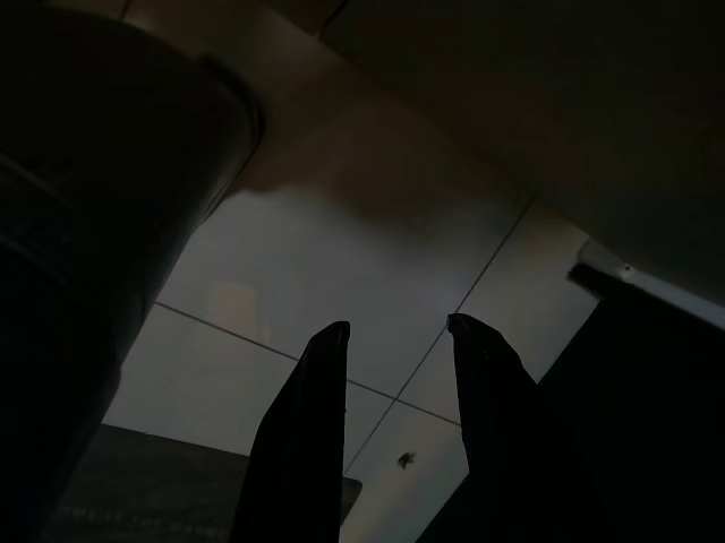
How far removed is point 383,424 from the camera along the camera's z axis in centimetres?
81.1

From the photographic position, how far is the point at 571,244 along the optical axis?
0.760 metres

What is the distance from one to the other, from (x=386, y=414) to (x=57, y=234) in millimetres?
783

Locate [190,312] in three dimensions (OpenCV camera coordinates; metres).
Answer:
(-0.256, 0.073, 0.677)

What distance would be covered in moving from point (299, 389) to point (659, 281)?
651 millimetres

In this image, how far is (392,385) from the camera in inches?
31.08

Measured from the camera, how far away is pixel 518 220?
0.729 metres

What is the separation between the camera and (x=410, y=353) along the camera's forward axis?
0.775m

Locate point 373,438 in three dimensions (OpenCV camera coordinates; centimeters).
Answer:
(1.6, 31.2, 81.6)

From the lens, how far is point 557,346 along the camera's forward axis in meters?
0.823

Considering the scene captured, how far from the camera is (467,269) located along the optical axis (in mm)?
738

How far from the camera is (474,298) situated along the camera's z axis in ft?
2.474

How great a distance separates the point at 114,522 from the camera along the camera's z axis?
76.4 centimetres

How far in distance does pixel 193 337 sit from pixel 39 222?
664 millimetres

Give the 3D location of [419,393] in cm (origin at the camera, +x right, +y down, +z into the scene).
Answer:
(9.7, 22.8, 80.4)

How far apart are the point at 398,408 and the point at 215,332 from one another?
0.342m
